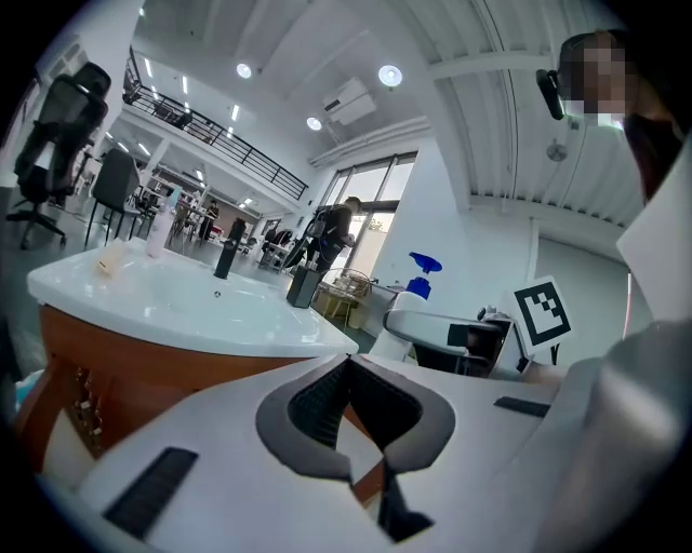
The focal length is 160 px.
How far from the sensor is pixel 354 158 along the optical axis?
4652 mm

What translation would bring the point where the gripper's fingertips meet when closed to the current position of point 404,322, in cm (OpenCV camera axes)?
(4.5, -0.8, 3.3)

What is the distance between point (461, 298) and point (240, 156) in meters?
6.992

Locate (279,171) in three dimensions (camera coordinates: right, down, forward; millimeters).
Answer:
(-2466, -3746, 5162)

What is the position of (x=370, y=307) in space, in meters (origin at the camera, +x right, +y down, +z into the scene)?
(0.350, 0.512, 2.412)

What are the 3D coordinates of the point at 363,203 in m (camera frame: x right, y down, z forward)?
(0.422, -1.756, 3.908)

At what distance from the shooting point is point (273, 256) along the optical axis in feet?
14.347

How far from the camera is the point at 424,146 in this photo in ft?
9.691

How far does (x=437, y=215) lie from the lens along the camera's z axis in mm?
2383

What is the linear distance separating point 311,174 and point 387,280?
5.739 meters

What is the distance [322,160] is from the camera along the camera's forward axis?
538.9 cm

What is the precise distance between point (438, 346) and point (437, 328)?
15 mm

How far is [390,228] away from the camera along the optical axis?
291.5 cm

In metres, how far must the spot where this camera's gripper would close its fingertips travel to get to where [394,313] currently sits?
0.058

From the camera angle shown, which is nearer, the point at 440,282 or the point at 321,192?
the point at 440,282

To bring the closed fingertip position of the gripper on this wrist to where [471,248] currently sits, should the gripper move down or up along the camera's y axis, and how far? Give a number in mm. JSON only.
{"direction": "up", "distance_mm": 389}

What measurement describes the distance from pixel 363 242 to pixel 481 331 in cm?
365.2

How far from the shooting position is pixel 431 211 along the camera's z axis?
246.3cm

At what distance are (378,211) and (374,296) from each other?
221.0 cm

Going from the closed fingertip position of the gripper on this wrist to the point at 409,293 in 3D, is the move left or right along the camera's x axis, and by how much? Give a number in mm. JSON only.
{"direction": "right", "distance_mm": 63}

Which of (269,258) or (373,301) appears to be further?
(269,258)

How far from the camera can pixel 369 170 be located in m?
4.410

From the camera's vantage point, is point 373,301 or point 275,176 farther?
point 275,176

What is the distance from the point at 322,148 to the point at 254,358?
746.4cm

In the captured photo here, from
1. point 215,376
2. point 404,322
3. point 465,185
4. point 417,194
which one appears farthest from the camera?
point 417,194

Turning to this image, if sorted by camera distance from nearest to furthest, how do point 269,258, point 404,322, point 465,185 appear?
point 404,322 → point 465,185 → point 269,258

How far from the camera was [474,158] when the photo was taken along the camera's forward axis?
4.697 feet
